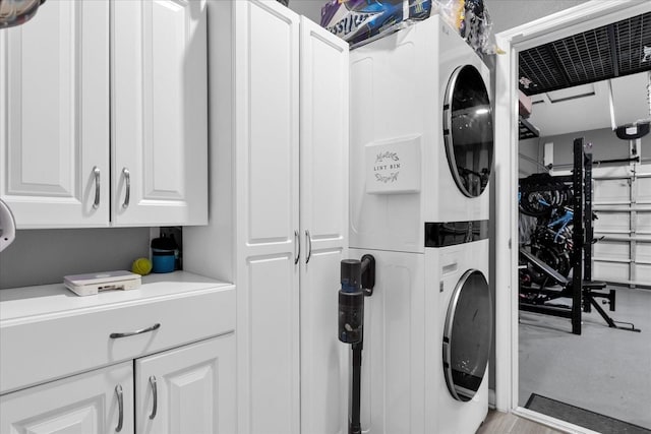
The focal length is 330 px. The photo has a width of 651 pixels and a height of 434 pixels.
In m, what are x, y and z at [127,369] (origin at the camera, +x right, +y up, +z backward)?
(-0.58, -0.45, -0.98)

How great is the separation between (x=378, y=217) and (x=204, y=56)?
1.00 metres

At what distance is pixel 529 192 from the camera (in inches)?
173

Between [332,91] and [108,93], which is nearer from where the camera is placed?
[108,93]

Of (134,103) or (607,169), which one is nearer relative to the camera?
(134,103)

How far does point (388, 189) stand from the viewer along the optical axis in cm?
149

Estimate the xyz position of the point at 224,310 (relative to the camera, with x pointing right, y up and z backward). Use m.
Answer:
(-0.36, -0.33, -1.17)

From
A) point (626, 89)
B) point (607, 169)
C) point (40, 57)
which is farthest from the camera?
point (607, 169)

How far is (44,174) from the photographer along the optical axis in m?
0.96

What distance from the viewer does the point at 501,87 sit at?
6.63 feet

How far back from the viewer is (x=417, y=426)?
146 cm

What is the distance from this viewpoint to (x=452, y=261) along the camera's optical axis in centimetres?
153

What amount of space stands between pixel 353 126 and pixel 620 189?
5.97 metres

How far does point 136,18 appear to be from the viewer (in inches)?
44.2

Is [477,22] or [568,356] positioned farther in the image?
[568,356]

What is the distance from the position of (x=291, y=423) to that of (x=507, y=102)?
2091 mm

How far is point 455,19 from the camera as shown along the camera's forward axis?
1556mm

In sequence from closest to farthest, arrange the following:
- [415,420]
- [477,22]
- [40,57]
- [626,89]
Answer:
1. [40,57]
2. [415,420]
3. [477,22]
4. [626,89]

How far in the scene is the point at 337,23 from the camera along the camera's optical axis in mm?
1776

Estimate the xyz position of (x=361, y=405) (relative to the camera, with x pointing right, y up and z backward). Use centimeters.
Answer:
(18, -95, -168)

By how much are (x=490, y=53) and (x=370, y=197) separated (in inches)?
45.5

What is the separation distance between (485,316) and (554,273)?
2.68 meters

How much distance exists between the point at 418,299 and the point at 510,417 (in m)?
1.23
